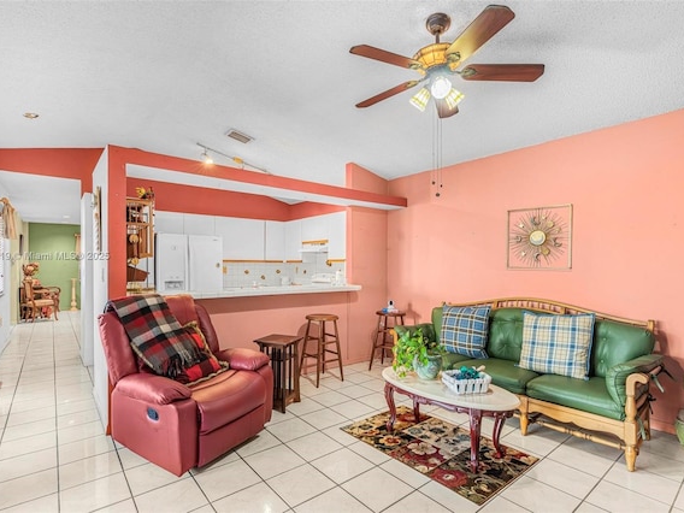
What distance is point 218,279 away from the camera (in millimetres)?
5931

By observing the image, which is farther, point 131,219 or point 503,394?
point 131,219

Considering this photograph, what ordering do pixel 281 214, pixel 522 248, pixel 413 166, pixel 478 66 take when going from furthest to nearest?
pixel 281 214
pixel 413 166
pixel 522 248
pixel 478 66

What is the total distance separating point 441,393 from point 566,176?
8.22 feet

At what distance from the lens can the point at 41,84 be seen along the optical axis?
9.74 feet

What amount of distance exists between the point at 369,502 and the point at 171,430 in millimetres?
1288

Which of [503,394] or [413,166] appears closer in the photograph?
[503,394]

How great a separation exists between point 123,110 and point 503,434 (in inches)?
177

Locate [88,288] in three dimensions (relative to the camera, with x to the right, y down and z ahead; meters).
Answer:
(-3.35, 0.42, 4.92)

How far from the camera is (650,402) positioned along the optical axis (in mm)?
3110

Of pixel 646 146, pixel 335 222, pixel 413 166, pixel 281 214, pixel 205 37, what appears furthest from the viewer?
pixel 281 214

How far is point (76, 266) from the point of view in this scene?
10.2m

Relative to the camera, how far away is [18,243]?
8282 millimetres

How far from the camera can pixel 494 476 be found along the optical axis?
95.6 inches

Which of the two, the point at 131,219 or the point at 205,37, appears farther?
the point at 131,219

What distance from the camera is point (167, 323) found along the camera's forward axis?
2.94 metres

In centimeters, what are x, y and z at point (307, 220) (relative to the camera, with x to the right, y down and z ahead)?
(-59, -62, 647)

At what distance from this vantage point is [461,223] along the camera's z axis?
14.8ft

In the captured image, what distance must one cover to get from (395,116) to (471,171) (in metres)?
1.35

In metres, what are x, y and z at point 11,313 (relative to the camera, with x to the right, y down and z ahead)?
(-6.76, 1.17, 7.60)

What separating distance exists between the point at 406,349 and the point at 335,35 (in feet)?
7.63

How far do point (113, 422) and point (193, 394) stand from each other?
27.8 inches

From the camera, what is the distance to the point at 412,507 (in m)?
2.12
